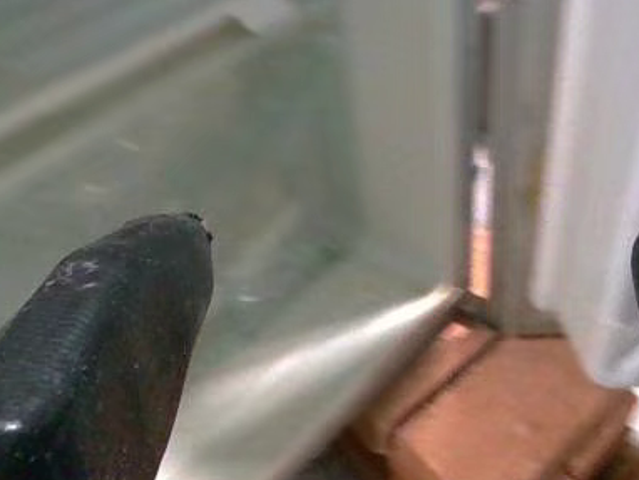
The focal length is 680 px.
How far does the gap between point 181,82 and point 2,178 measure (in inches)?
3.88

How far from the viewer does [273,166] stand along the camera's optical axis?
0.446m

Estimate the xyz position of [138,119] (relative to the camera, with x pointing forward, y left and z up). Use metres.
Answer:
(0.353, 0.091, 0.061)

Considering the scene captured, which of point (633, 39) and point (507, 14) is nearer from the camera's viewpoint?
point (633, 39)

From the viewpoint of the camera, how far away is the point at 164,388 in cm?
8.7

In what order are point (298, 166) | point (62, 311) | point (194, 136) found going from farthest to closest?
point (298, 166) > point (194, 136) > point (62, 311)

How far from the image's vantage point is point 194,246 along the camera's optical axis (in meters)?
0.098

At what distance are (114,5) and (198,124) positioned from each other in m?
0.075

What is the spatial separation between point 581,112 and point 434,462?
27.5 cm

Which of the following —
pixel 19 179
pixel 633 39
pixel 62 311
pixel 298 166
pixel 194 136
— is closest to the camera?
pixel 62 311

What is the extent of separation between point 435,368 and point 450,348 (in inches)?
0.87

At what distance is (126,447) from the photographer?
0.244ft

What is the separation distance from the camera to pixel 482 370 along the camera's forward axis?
0.526 meters

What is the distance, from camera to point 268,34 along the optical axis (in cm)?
38.3

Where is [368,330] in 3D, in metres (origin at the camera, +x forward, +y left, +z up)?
(0.501, -0.036, -0.066)

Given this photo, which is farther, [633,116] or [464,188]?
[464,188]

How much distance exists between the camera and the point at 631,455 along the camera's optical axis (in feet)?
2.017

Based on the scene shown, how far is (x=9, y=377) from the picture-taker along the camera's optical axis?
63 mm

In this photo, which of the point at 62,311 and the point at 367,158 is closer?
the point at 62,311

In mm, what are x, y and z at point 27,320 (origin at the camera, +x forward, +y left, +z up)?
(69, 28, -8)

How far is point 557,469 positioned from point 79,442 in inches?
20.11

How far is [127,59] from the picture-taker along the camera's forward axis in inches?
13.24

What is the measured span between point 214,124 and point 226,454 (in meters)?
0.209
